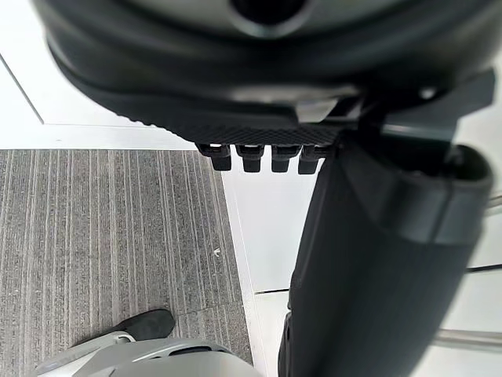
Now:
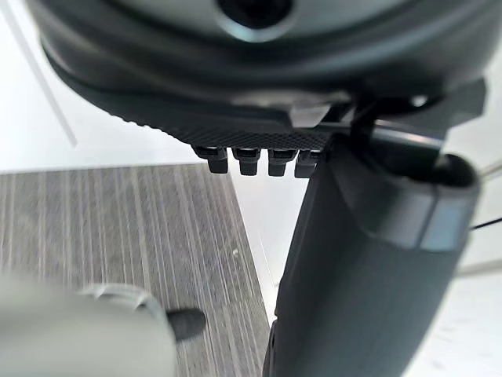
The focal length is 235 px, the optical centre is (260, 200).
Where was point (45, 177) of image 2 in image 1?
[12, 159]
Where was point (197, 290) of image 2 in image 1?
[170, 291]
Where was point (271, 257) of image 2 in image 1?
[252, 262]
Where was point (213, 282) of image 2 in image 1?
[189, 284]
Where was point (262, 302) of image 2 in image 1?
[242, 308]
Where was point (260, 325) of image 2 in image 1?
[238, 334]
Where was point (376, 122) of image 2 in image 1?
moved
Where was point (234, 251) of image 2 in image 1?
[216, 251]
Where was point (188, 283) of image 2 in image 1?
[161, 284]
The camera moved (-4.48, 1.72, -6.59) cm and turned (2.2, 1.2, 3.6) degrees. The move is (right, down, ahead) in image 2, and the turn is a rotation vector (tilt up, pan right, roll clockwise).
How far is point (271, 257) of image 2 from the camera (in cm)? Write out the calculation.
In image 1: (252, 262)
Lens distortion: small
Without the rotation = (252, 262) rotated by (-2.2, -1.2, -3.6) degrees = (251, 272)
Shift in x = 251 − 271 = -20 px
Pixels from centre = 251 − 260 = -9 px
Depth = (focal length × move right − pixels from centre × move ahead) / shift = (235 × (-4.48) − (-9) × (-6.59)) / (-20) = (-1052.8 − 59.31) / (-20) = -1112.11 / (-20) = 55.6 cm
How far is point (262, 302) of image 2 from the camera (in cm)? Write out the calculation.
In image 1: (242, 308)
Lens distortion: small
Without the rotation = (242, 308) rotated by (-2.2, -1.2, -3.6) degrees = (244, 320)
Shift in x = 244 − 262 = -18 px
Pixels from centre = 244 − 260 = -16 px
Depth = (focal length × move right − pixels from centre × move ahead) / shift = (235 × (-4.48) − (-16) × (-6.59)) / (-18) = (-1052.8 − 105.44) / (-18) = -1158.24 / (-18) = 64.3 cm
